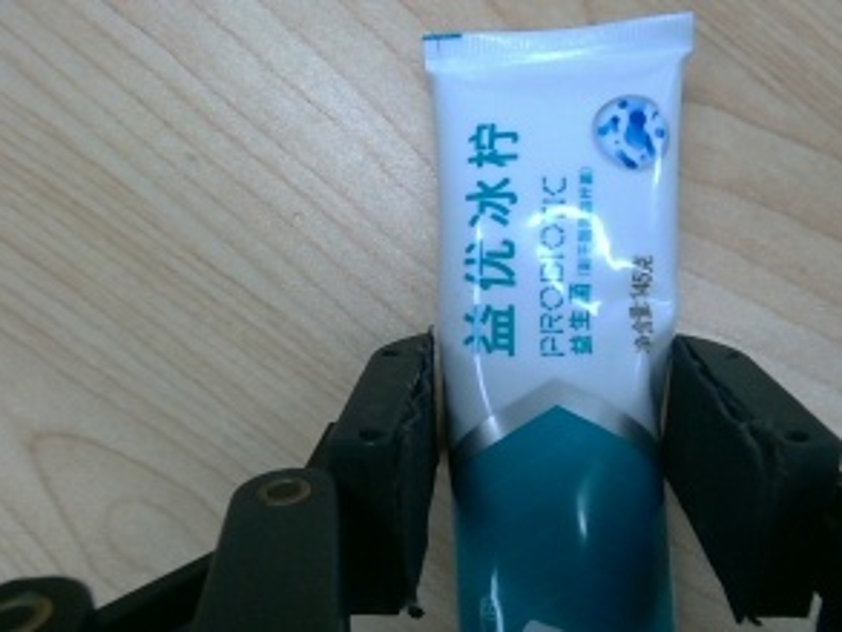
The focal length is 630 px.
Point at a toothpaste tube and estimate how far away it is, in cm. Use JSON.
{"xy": [556, 99], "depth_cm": 10.1}
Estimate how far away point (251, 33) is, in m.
0.12
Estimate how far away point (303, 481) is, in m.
0.07
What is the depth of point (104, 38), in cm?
12.0
